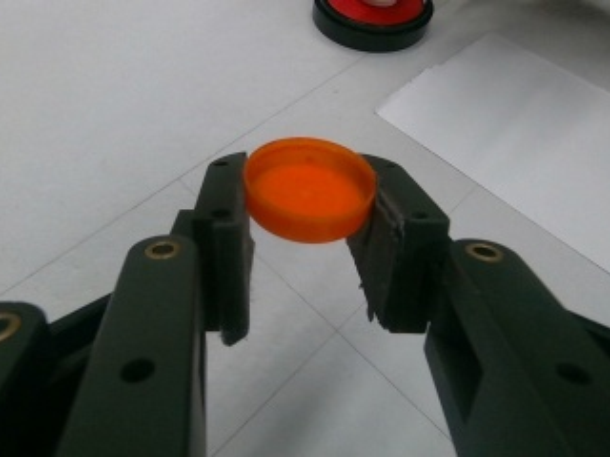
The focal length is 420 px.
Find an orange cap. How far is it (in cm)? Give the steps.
Pixel: (307, 189)
Endpoints: (246, 190), (376, 190)
Span in the image = 376 - 246 = 130 px
True span ≈ 3.1 cm
Distance from the camera = focal length × true span / span in the image = 420 × 3.1 / 130 = 10.0 cm
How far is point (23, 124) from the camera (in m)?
0.193
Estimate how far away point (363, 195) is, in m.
0.102
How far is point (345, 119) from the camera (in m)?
0.203
